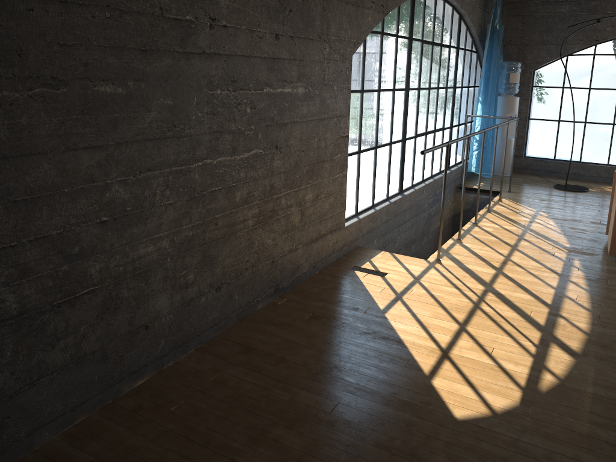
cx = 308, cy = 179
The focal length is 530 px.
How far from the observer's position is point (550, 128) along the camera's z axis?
2117cm

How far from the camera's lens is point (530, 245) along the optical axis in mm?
4104

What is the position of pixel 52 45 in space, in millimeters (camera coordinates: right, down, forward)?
(-799, -418, 1658)

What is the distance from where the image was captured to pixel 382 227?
14.3 feet

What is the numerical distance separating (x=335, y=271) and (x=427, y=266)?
0.64m

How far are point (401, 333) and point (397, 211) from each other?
2045mm

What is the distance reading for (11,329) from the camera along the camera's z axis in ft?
5.44

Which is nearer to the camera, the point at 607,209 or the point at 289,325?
the point at 289,325

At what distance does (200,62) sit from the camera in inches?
88.3

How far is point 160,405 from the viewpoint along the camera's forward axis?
2036 mm

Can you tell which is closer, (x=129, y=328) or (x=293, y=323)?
(x=129, y=328)

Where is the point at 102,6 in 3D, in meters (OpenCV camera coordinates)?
(-0.70, -0.59, 1.80)

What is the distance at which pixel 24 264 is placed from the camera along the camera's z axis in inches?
65.7

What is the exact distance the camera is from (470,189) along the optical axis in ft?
21.2

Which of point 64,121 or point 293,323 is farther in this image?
point 293,323

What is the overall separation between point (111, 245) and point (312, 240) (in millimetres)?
1564

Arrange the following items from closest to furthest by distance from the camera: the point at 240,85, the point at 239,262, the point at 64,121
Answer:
the point at 64,121 → the point at 240,85 → the point at 239,262

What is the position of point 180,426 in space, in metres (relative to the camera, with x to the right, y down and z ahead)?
(-0.46, 0.89, 1.92)

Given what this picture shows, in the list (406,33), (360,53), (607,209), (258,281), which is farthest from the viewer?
(360,53)

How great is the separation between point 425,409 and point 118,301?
4.10 feet

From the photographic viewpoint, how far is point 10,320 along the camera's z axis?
5.42 ft

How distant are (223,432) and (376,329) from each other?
3.40 ft

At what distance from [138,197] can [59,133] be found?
415 mm
